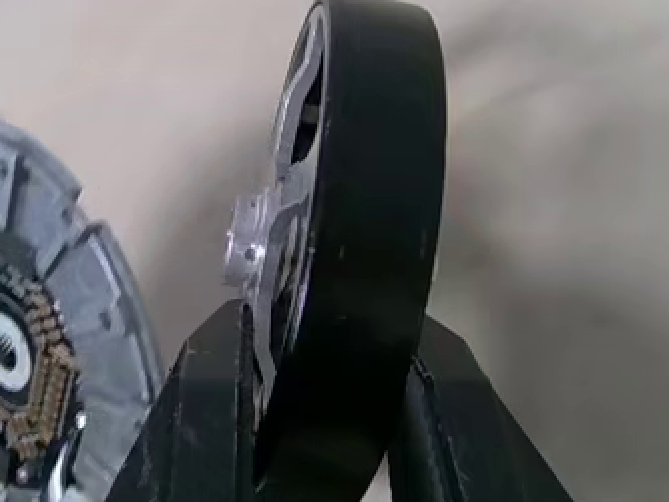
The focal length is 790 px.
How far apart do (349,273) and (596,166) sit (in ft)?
0.248

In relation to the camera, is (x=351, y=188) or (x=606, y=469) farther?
(x=606, y=469)

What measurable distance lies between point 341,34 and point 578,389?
69 mm

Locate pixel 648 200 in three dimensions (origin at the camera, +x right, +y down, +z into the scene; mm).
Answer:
(48, -8, 130)

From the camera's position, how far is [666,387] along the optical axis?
118mm

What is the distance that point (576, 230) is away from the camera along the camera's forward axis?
5.32 inches

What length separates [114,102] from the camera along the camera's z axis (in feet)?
0.817

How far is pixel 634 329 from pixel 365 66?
6.6 cm

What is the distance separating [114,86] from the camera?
0.830 ft

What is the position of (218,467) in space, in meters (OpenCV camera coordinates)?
(-0.010, 0.019, 0.069)

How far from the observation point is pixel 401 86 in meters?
0.082

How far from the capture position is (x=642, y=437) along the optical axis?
11.8 centimetres

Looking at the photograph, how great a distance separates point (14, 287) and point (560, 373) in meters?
0.090

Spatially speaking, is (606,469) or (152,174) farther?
(152,174)

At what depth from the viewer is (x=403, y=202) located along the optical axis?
0.078m

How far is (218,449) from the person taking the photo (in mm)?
70

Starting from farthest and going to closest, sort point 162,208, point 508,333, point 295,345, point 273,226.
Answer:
point 162,208 → point 508,333 → point 273,226 → point 295,345
